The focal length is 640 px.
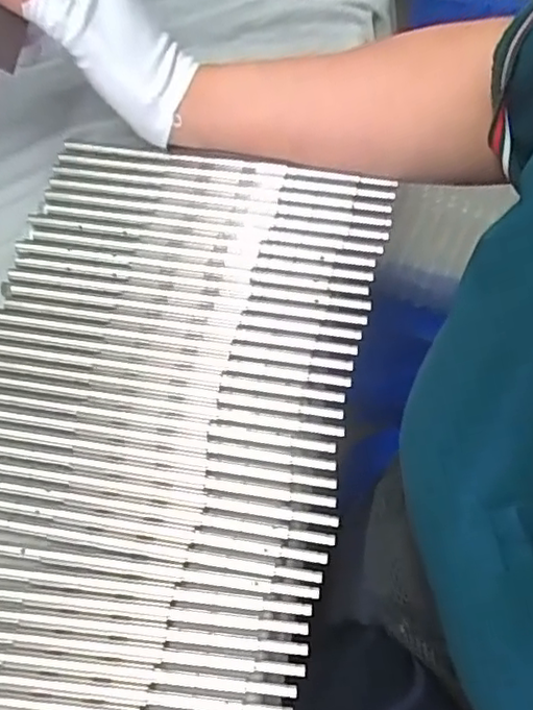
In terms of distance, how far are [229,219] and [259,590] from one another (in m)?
0.225

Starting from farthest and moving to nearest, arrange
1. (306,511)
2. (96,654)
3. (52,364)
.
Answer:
1. (52,364)
2. (306,511)
3. (96,654)

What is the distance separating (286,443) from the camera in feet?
1.117

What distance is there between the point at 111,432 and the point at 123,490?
0.034m

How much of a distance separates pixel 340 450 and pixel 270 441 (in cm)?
3.7

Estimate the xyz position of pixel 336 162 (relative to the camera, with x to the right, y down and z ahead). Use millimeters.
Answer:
(41, -109, 415)

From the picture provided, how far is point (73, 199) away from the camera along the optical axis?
422 millimetres

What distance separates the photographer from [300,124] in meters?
0.404

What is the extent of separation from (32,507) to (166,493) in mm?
71

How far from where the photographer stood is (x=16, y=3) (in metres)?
0.372

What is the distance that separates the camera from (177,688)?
279 mm

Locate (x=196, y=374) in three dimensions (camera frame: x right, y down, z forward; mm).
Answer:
(-39, 14, 361)

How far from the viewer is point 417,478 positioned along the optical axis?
0.277 m

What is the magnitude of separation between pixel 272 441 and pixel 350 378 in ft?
0.187

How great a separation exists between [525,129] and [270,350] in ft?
0.535

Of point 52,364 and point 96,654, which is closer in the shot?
point 96,654

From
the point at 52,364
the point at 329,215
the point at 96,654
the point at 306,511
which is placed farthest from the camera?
the point at 329,215

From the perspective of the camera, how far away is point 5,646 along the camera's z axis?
0.953 feet

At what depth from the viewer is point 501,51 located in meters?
0.362

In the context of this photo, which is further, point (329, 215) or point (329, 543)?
point (329, 215)

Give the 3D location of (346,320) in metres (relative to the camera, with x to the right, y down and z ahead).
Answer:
(0.045, -0.015, 0.376)

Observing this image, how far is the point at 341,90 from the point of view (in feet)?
1.307
